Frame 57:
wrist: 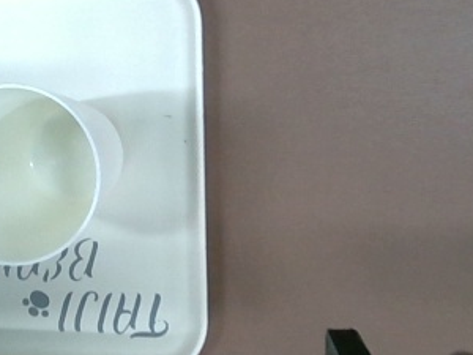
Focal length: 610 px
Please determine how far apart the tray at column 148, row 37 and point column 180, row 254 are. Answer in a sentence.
The segment joining the tray at column 148, row 37 and point column 180, row 254 has a length of 118 millimeters.
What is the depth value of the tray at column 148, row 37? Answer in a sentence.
Looking through the camera, the tray at column 148, row 37 is about 316 millimeters away.
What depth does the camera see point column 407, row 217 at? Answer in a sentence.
The camera sees point column 407, row 217 at a depth of 326 millimeters.
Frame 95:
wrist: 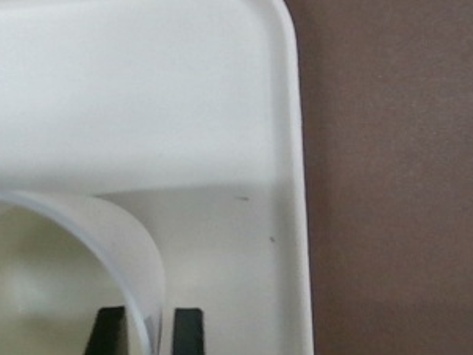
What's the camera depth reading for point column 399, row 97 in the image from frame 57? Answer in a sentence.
Relative to the camera, point column 399, row 97 in the image from frame 57 sits at a depth of 317 millimeters.
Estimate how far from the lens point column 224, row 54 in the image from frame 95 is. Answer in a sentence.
Relative to the camera, point column 224, row 54 in the image from frame 95 sits at a depth of 200 millimeters.
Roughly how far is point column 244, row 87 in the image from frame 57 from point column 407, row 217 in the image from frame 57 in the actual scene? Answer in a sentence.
The Euclidean distance from point column 244, row 87 in the image from frame 57 to point column 407, row 217 in the image from frame 57 measures 107 millimeters.
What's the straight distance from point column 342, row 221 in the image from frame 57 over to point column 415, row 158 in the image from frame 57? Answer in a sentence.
A straight line from point column 342, row 221 in the image from frame 57 to point column 415, row 158 in the image from frame 57 would be 49 millimeters long.
